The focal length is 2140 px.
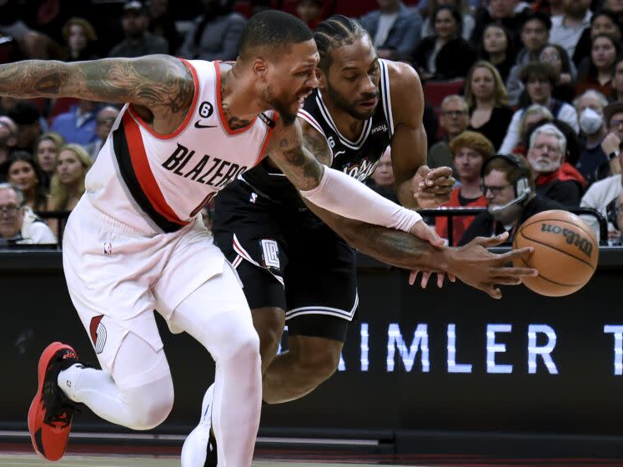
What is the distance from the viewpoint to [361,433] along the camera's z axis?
13.1 m

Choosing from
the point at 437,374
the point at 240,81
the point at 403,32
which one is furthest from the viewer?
the point at 403,32

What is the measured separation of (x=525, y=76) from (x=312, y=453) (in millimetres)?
5659

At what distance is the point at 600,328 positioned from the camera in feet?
41.8

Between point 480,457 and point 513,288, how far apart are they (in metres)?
1.05

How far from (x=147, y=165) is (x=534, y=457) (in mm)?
4963

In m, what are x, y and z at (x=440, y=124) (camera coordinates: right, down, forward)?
(1.14, -0.96, 18.86)

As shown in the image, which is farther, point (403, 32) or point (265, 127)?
point (403, 32)

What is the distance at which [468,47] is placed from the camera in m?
20.4

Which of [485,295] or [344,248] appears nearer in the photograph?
[344,248]

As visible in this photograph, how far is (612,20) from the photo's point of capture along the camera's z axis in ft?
61.7

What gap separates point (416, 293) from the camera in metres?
13.2

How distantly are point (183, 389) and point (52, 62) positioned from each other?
229 inches

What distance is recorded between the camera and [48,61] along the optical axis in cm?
808

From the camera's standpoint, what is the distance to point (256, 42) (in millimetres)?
8070

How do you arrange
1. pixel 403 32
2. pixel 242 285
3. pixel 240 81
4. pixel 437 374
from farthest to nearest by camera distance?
pixel 403 32 > pixel 437 374 > pixel 242 285 > pixel 240 81

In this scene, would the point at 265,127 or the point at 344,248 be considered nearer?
the point at 265,127

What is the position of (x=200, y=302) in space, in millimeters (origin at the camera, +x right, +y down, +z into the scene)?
(-428, 265, 8242)

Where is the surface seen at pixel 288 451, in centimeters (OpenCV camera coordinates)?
(-14, 134, 1314)

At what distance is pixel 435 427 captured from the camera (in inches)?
512

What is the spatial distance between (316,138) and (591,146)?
6.88 m

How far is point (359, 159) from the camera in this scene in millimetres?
10688

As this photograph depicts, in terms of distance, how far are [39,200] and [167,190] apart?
934cm
